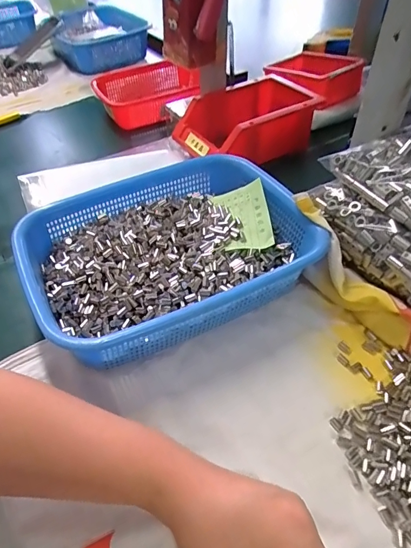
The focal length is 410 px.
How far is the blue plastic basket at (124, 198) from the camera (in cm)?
43.7
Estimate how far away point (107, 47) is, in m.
0.94
